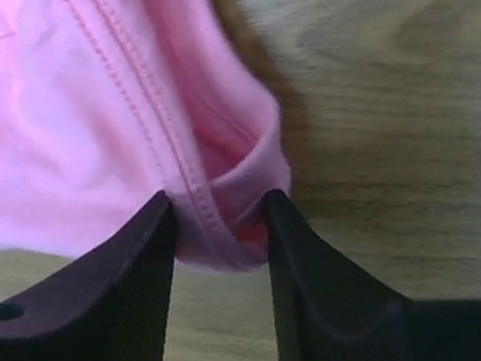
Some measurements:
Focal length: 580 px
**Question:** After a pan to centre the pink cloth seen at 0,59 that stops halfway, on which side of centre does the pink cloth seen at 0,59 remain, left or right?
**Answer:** left

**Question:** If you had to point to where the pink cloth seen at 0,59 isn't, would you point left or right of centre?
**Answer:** right

